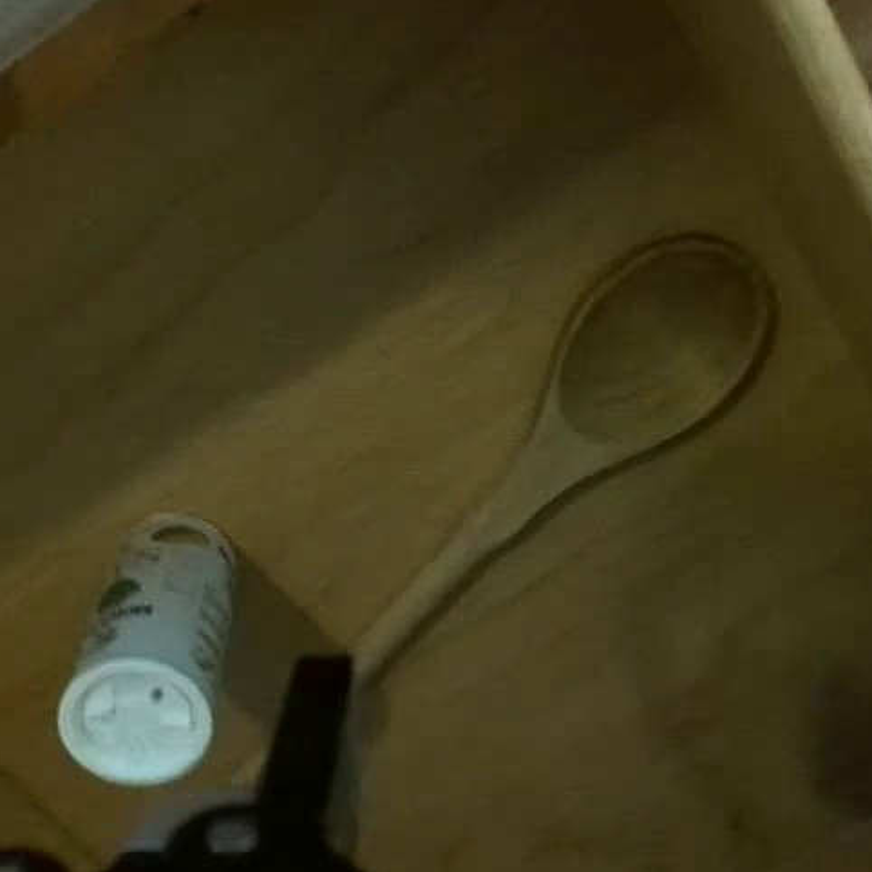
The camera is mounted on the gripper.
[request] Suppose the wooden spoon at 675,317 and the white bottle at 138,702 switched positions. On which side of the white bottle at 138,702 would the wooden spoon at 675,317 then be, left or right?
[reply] left
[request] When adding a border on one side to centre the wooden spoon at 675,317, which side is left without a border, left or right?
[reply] left
